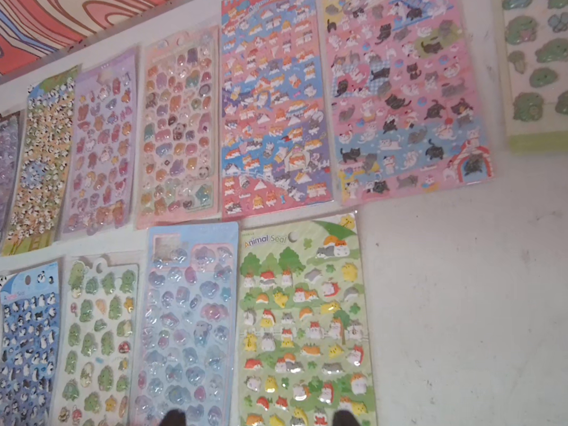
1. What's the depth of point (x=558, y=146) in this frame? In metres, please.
0.23 metres
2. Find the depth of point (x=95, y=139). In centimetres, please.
40 centimetres
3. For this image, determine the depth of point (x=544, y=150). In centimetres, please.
24 centimetres
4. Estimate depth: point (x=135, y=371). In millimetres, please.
296 millimetres
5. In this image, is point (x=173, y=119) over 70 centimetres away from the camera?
No
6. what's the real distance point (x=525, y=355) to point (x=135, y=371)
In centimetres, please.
28 centimetres
